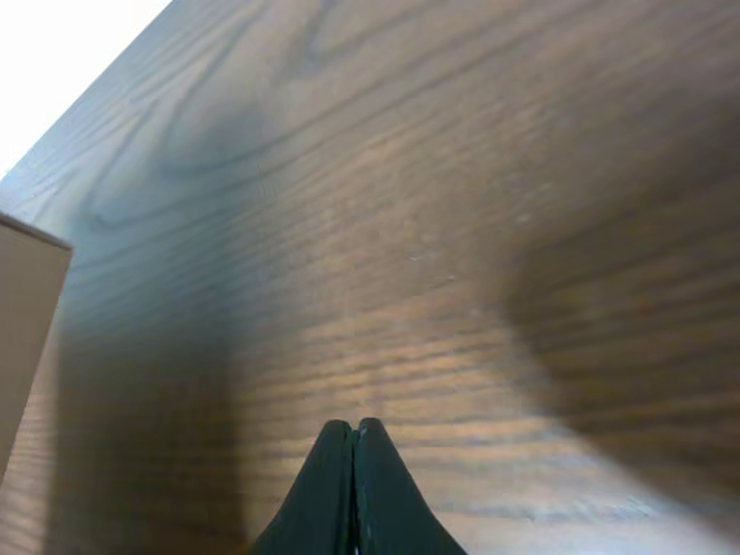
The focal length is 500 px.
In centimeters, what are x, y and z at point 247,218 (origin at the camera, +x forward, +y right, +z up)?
(21.2, -5.2, 2.5)

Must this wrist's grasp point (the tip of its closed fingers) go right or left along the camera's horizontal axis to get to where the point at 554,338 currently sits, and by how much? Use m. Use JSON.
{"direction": "right", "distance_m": 0.051}

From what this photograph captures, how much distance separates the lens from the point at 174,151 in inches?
10.10

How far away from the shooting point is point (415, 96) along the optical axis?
167 millimetres

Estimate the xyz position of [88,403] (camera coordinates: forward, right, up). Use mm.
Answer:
(275, -159, -71)

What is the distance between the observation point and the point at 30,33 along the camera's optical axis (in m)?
0.301

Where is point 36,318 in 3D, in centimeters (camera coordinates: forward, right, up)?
(14.4, -10.0, -1.2)

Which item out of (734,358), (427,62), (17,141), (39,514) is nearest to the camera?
(734,358)

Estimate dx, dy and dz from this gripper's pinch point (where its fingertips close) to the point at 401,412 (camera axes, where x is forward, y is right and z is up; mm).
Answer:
(58, 14, -7)

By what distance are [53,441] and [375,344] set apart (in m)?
0.250

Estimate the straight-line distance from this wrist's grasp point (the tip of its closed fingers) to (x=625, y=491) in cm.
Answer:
6.7

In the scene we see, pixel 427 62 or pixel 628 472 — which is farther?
pixel 427 62

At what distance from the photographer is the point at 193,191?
0.240 m

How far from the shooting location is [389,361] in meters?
0.159

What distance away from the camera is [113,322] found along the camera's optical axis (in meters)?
0.270

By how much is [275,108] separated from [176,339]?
11.5 cm

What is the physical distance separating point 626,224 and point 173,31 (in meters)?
0.264

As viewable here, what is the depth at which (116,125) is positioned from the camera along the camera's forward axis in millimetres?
305

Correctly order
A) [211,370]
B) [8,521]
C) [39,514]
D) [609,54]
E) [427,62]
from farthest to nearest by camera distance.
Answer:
1. [8,521]
2. [39,514]
3. [211,370]
4. [427,62]
5. [609,54]

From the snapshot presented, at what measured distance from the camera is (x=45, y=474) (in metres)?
0.296

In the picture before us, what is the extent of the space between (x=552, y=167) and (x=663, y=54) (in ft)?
0.117

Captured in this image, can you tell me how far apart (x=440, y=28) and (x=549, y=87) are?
1.85 inches

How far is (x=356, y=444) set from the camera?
0.083 meters

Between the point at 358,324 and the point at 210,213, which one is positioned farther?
the point at 210,213

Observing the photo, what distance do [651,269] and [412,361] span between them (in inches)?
2.72

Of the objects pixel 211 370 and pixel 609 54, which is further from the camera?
pixel 211 370

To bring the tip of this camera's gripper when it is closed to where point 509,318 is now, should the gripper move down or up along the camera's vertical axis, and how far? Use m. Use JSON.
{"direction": "up", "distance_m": 0.023}
